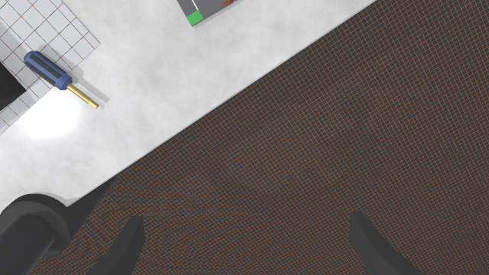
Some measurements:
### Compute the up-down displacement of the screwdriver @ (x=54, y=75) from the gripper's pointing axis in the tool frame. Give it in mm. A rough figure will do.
Move 26 millimeters up.

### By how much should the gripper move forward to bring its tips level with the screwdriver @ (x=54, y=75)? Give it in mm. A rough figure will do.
About 254 millimeters along the axis.

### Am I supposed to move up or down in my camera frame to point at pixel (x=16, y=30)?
Go up to aim at pixel (x=16, y=30).

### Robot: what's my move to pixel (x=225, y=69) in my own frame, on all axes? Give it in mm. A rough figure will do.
Looks like 14 millimeters left, 30 millimeters up and 269 millimeters forward.

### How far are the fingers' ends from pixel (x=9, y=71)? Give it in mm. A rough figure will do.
Roughly 376 millimeters.

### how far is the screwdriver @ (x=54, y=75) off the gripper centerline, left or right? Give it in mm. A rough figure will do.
Looks like 197 millimeters left.

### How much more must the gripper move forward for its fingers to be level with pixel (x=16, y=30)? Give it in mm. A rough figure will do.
Approx. 272 millimeters.

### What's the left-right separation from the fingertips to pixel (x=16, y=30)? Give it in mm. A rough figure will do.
239 millimeters left to line up with pixel (x=16, y=30).

